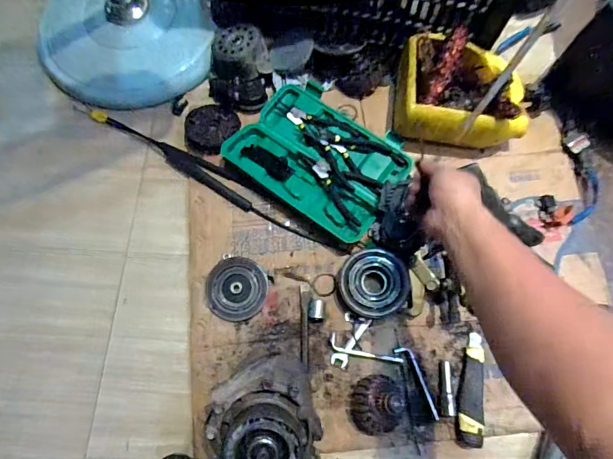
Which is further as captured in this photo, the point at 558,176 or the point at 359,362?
the point at 558,176

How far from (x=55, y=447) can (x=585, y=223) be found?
3.184ft

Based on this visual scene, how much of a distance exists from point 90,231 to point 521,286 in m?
0.694

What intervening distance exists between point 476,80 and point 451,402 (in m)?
0.528

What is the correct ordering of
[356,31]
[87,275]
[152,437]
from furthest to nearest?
[356,31]
[87,275]
[152,437]

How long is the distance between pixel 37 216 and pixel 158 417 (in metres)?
0.420

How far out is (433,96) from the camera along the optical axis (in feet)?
2.176

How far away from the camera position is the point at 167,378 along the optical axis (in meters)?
0.644

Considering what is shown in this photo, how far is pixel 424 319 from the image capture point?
2.131ft

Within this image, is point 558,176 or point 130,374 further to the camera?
point 558,176

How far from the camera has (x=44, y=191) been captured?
737 millimetres

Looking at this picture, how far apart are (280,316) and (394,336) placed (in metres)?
0.189

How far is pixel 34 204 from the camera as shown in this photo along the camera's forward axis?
72.3 cm

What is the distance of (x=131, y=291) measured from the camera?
692 millimetres

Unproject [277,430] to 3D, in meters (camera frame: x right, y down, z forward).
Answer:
(-0.032, 0.224, 0.442)

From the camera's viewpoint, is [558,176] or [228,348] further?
[558,176]

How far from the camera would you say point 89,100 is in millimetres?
793

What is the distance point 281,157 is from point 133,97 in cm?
32.6

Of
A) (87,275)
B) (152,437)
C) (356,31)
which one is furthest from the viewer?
(356,31)

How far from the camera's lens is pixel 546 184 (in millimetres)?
727

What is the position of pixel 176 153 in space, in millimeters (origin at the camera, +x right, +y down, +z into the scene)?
(-246, -144, 751)

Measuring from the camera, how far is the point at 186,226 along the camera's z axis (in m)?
0.708

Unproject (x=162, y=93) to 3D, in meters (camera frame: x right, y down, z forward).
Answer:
(-0.281, -0.264, 0.770)
